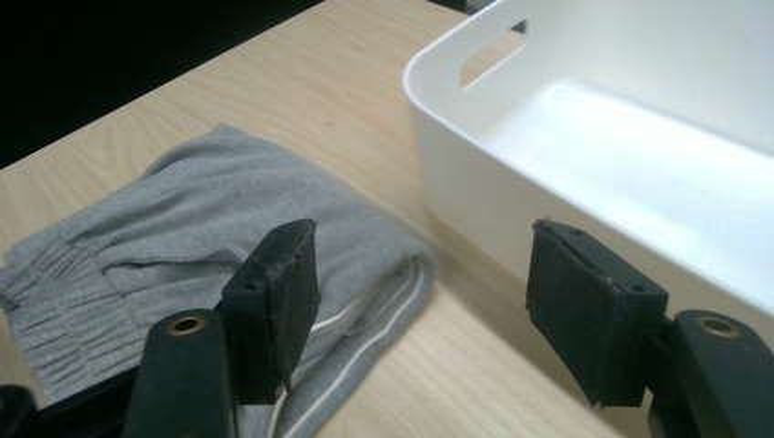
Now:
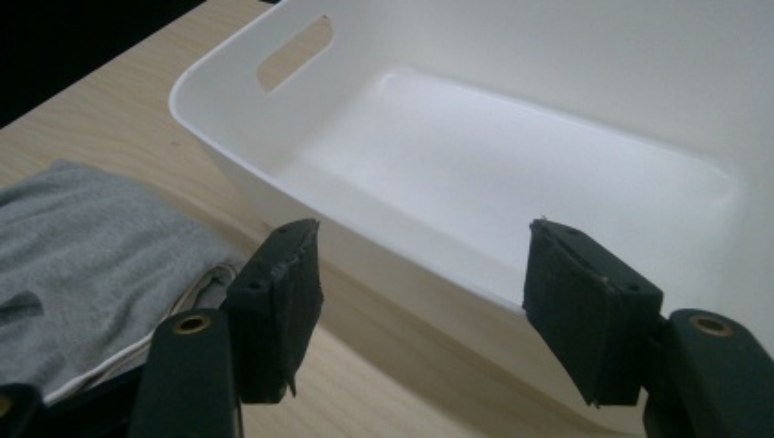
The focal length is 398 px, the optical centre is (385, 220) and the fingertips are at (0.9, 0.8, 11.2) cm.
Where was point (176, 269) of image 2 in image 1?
[369, 253]
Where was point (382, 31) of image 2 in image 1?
[564, 41]
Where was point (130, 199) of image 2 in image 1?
[308, 174]
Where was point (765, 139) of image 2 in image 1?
out of view
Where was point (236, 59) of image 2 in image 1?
[449, 52]
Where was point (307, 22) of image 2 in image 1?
[511, 24]
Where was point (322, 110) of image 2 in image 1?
[493, 113]
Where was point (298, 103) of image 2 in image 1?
[478, 102]
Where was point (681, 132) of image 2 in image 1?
out of view
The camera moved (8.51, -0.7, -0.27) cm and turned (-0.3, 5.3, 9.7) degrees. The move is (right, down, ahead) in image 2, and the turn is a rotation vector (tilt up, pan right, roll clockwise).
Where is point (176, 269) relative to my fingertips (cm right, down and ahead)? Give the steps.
Same point in image 1: (369, 253)
Lens distortion: small
Without the rotation = (369, 253) rotated by (0.3, -5.3, -9.7) degrees = (338, 257)
Disparity in x = 338 - 176 = 162 px
Pixels from centre = 338 - 385 = -47 px
Depth = (focal length * move right - pixels from centre * move ahead) / disparity = (398 * 8.51 - (-47) * (-0.27)) / 162 = (3386.98 - 12.69) / 162 = 3374.29 / 162 = 20.8 cm
Right of the camera = (x - centre x) * depth / focal length = (176 - 385) * 20.8 / 398 = -10.9 cm
Down from the camera = (y - centre y) * depth / focal length = (269 - 220) * 20.8 / 398 = 2.6 cm
Offset = (right, down, depth) - fingertips = (-10.9, 2.6, 20.8) - (0.9, 0.8, 11.2) = (-11.8, 1.8, 9.6) cm
Would closing now pinch that exact spot? no
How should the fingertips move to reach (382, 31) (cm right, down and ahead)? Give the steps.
Same point in image 1: (564, 41)
Lens distortion: small
Without the rotation = (564, 41) rotated by (0.3, -5.3, -9.7) degrees = (491, 21)
Disparity in x = 491 - 382 = 109 px
Pixels from centre = 491 - 385 = 106 px
Depth = (focal length * move right - pixels from centre * move ahead) / disparity = (398 * 8.51 - 106 * (-0.27)) / 109 = (3386.98 - (-28.62)) / 109 = 3415.6 / 109 = 31.3 cm
Right of the camera = (x - centre x) * depth / focal length = (382 - 385) * 31.3 / 398 = -0.2 cm
Down from the camera = (y - centre y) * depth / focal length = (31 - 220) * 31.3 / 398 = -14.9 cm
Offset = (right, down, depth) - fingertips = (-0.2, -14.9, 31.3) - (0.9, 0.8, 11.2) = (-1.1, -15.7, 20.1) cm
Would closing now pinch that exact spot? no
